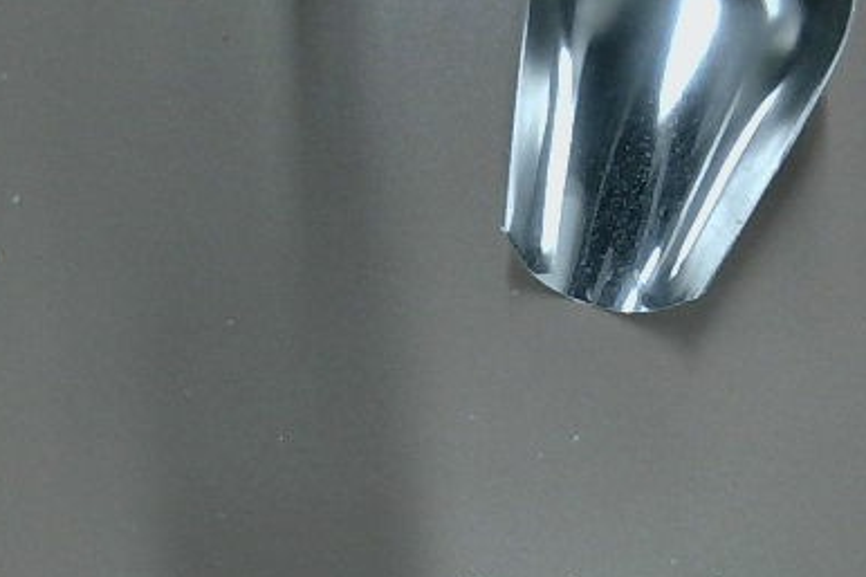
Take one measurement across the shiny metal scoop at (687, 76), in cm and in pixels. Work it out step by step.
Real size ≈ 9.2 cm
Edges: (524, 47), (816, 100)
Apparent size = √((816 - 524)² + (100 - 47)²) = 297 px
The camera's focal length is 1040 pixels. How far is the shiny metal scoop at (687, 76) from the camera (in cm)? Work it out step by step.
Depth = focal length · real size / apparent size = 1040 · 9.2 / 297 = 32.2 cm
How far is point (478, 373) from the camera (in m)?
0.354
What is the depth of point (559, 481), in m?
0.354
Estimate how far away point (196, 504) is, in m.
0.358
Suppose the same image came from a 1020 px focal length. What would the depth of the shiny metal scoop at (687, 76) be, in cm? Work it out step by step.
Depth = focal length · real size / apparent size = 1020 · 9.2 / 297 = 31.6 cm
